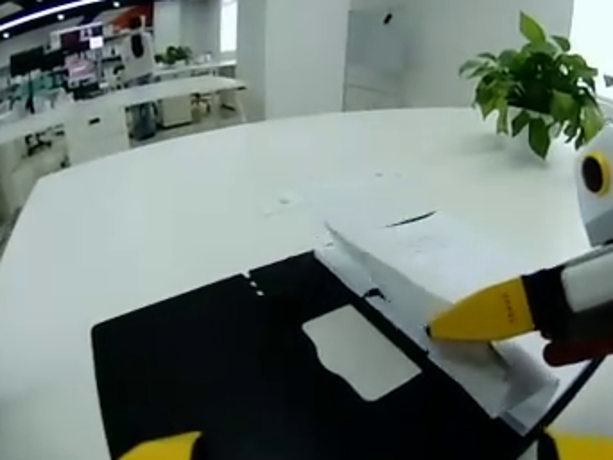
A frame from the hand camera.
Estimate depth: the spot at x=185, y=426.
Looks like 0.25 m.
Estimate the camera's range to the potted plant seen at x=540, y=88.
The potted plant seen at x=540, y=88 sits about 0.75 m away.
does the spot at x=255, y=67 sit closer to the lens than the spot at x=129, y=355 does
no
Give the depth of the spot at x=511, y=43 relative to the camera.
The depth is 2.18 m.
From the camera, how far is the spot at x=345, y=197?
0.60 m.
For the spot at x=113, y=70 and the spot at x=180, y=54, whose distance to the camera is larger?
The spot at x=180, y=54 is further.
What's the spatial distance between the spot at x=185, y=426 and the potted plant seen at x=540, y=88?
I'd say 0.96 m.
